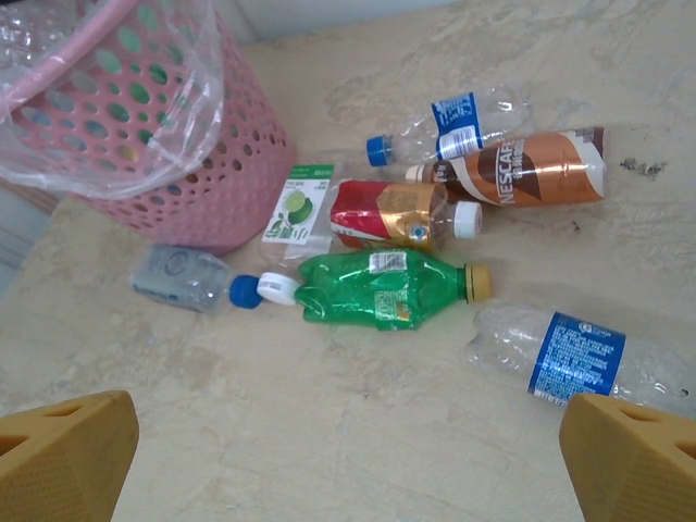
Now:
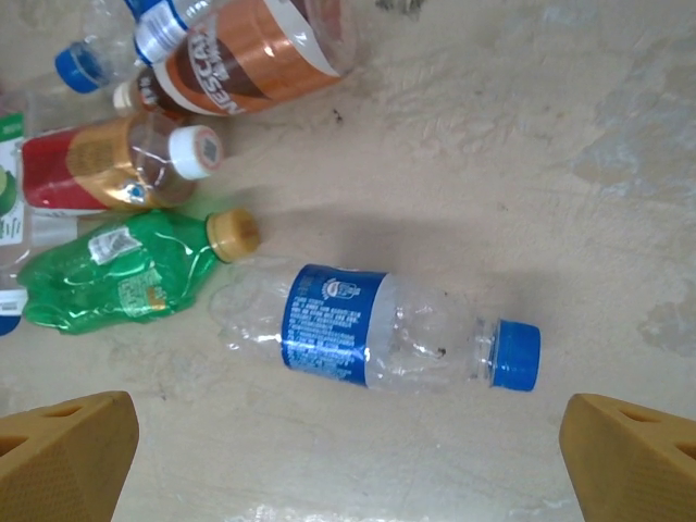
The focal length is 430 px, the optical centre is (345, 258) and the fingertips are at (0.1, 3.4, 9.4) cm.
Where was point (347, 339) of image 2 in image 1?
[600, 363]
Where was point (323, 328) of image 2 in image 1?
[580, 351]
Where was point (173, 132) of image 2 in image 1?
[458, 202]
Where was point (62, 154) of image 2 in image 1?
[376, 194]
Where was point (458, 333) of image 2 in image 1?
out of view
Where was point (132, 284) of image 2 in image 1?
[385, 296]
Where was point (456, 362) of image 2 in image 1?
[693, 404]
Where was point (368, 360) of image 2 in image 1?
[614, 385]
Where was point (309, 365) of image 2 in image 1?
[556, 379]
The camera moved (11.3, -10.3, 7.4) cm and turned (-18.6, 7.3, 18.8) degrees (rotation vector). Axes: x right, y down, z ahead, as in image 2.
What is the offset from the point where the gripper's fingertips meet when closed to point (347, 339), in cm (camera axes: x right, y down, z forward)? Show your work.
Same point in image 1: (600, 363)
Lens distortion: small
Corrected for the turn = (600, 363) rotated by (18.6, -7.3, -18.8) degrees = (529, 148)
Shift in y = 148 − 339 = -191 px
Pixels from centre = 148 − 258 = -110 px
Depth = (focal length × move down − pixels from centre × move ahead) ÷ shift = (430 × (-10.3) − (-110) × 7.4) ÷ (-191) = (-4429 − (-814)) ÷ (-191) = -3615 ÷ (-191) = 18.9 cm
Right of the camera = (x − centre x) × depth ÷ focal length = (347 − 345) × 18.9 ÷ 430 = 0.1 cm
Down from the camera = (y − centre y) × depth ÷ focal length = (339 − 258) × 18.9 ÷ 430 = 3.6 cm
From the fingertips = (right, down, depth) − fingertips = (0.1, 3.6, 18.9) − (0.1, 3.4, 9.4) = (0.0, 0.2, 9.5) cm
Would the fingertips close on that exact spot? no
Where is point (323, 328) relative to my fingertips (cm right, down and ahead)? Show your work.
Same point in image 1: (580, 351)
Lens distortion: small
Corrected for the turn = (580, 351) rotated by (18.6, -7.3, -18.8) degrees = (510, 143)
Shift in x = 510 − 323 = 187 px
Pixels from centre = 510 − 345 = 165 px
Depth = (focal length × move right − pixels from centre × move ahead) ÷ shift = (430 × 11.3 − 165 × 7.4) ÷ 187 = (4859 − 1221) ÷ 187 = 3638 ÷ 187 = 19.5 cm
Right of the camera = (x − centre x) × depth ÷ focal length = (323 − 345) × 19.5 ÷ 430 = -1.0 cm
Down from the camera = (y − centre y) × depth ÷ focal length = (328 − 258) × 19.5 ÷ 430 = 3.2 cm
From the fingertips = (right, down, depth) − fingertips = (-1.0, 3.2, 19.5) − (0.1, 3.4, 9.4) = (-1.1, -0.2, 10.1) cm
Would the fingertips close on that exact spot? no
